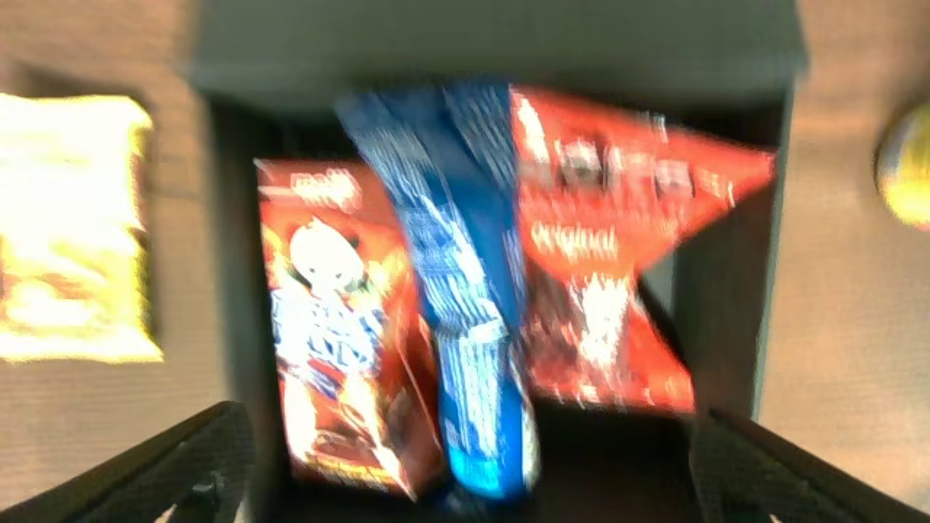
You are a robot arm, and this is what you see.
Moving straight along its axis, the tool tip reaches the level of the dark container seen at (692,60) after 8.9 cm.
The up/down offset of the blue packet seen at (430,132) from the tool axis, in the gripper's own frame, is 4.2 cm up.
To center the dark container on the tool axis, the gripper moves 7.1 cm right and 6.4 cm up.
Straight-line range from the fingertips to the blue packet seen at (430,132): 9.7 cm.
